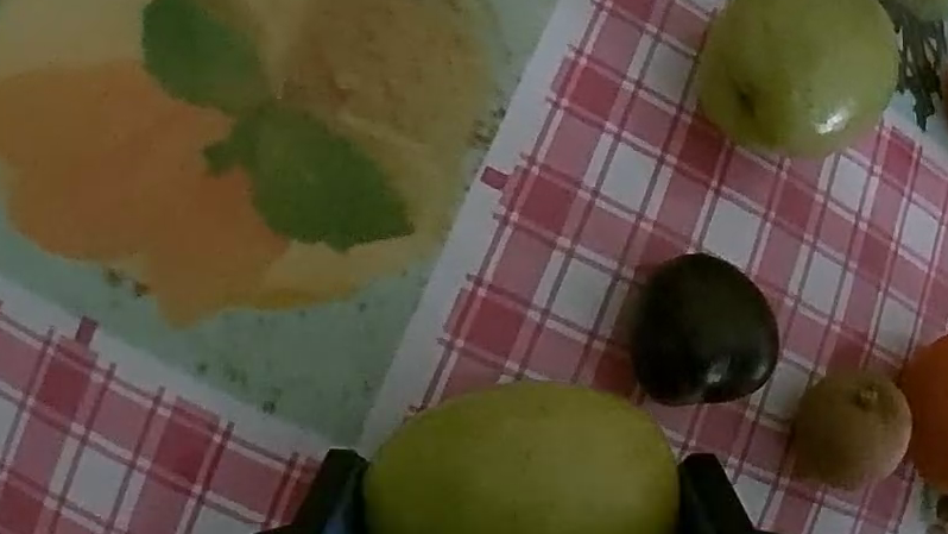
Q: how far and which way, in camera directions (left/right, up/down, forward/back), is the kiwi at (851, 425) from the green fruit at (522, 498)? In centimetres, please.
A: right: 7, up: 0, forward: 3
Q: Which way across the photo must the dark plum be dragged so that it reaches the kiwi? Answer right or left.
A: right
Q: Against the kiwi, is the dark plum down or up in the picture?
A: up
